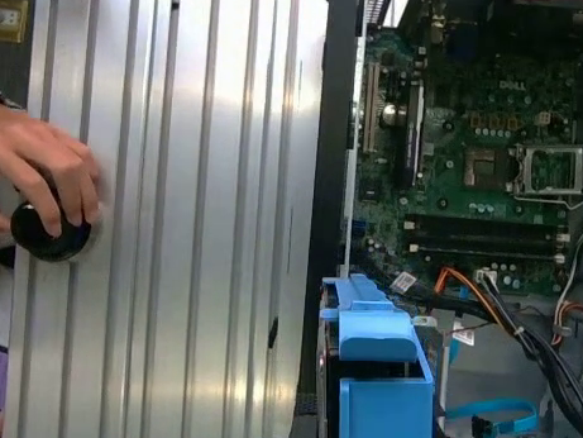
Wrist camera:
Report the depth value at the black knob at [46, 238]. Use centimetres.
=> 45.7
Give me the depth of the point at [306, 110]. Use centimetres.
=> 50.5
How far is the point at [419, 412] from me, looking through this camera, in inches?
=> 4.3
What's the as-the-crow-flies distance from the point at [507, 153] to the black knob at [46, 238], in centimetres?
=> 43.4
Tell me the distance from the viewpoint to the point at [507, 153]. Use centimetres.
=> 47.4
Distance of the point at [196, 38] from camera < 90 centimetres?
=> yes
